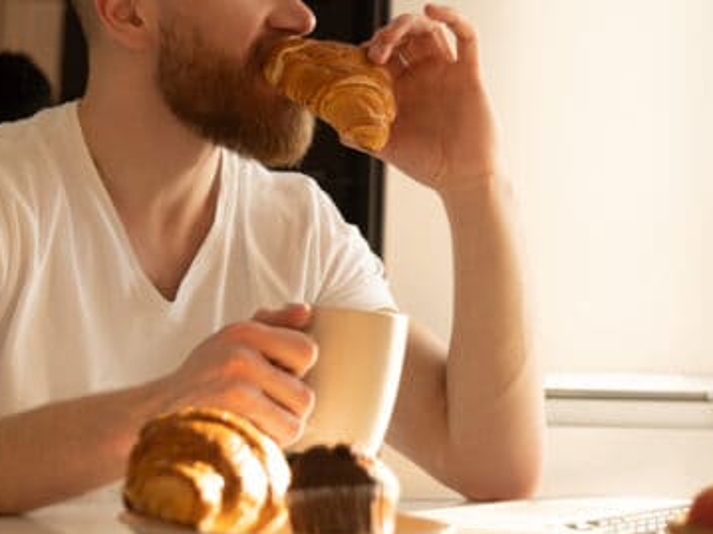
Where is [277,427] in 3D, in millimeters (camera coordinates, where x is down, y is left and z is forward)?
(101, 50, 1112)

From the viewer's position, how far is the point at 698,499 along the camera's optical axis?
3.12 feet

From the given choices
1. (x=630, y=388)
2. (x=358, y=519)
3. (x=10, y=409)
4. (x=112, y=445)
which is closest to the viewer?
(x=358, y=519)

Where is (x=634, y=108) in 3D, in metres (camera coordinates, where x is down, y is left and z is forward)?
(-0.29, -0.52, 3.27)

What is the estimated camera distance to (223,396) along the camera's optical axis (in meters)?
1.11

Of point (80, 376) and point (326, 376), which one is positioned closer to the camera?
point (326, 376)

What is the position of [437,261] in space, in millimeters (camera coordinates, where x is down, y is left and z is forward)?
(-11, -143, 3105)

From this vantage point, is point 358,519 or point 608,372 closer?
point 358,519

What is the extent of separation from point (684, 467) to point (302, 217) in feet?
5.17

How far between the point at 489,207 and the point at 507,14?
4.97 feet

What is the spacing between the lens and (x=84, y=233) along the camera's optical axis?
173 centimetres

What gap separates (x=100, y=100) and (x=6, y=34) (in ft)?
3.88

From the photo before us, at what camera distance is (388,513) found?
3.28 ft

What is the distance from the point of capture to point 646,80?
129 inches

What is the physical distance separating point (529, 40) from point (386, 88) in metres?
1.60

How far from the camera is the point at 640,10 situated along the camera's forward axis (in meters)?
3.28

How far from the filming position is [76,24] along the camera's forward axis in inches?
119

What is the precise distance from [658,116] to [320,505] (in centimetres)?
241

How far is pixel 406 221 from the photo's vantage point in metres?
3.09

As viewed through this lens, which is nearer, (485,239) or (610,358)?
(485,239)

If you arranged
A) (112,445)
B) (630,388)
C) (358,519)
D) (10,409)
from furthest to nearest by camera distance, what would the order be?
(630,388)
(10,409)
(112,445)
(358,519)

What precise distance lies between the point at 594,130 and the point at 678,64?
212 millimetres

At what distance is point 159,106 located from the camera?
1.86 metres
